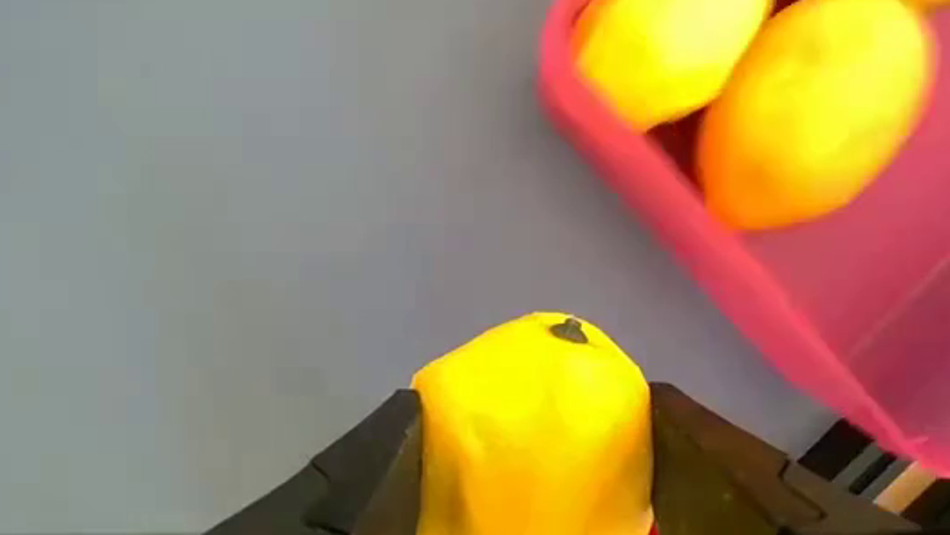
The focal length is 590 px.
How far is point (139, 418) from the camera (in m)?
0.205
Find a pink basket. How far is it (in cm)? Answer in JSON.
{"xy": [889, 297], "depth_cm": 22.6}
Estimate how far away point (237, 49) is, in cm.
18.9
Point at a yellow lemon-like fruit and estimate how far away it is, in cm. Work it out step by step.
Position in the image: (660, 38)
Opposite edges: (577, 60), (737, 60)
Apparent size = 737 - 577 = 160 px
Real size: about 4.6 cm
Distance from the camera = focal length * real size / apparent size = 590 * 4.6 / 160 = 17.0 cm
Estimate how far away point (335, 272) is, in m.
0.204
